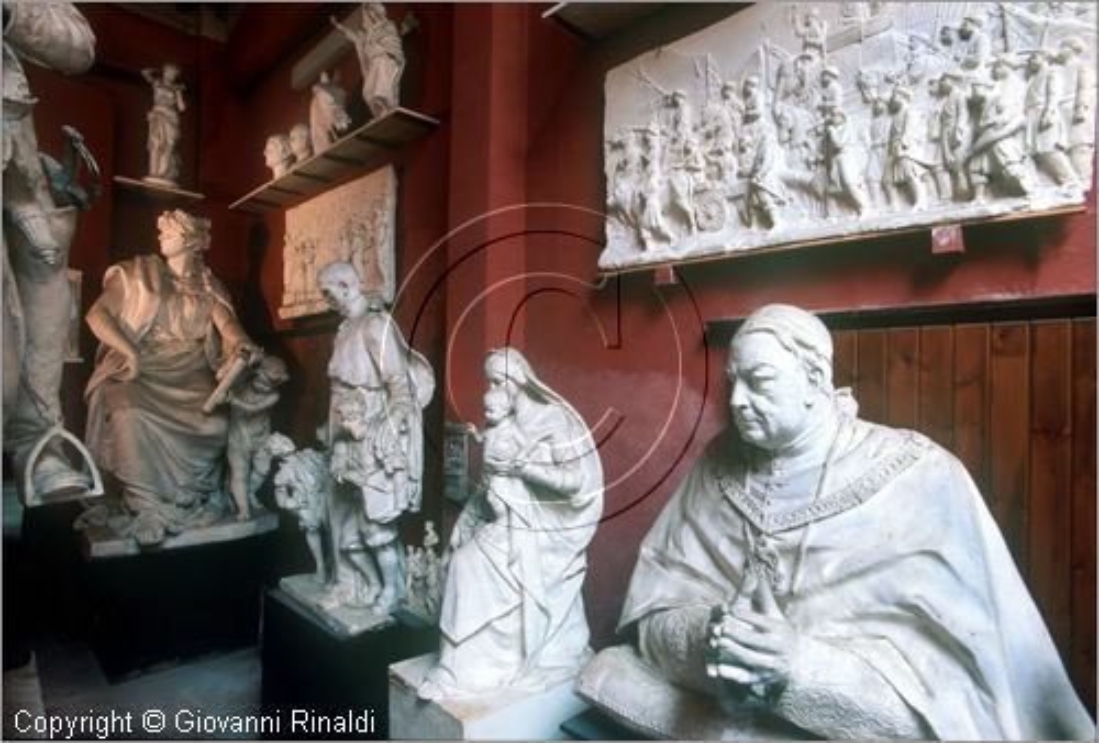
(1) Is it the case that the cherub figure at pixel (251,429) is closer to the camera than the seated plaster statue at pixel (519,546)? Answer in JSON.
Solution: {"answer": false}
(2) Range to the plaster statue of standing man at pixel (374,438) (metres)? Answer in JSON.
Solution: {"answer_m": 1.96}
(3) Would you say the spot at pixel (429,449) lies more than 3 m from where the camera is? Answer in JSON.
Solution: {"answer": false}
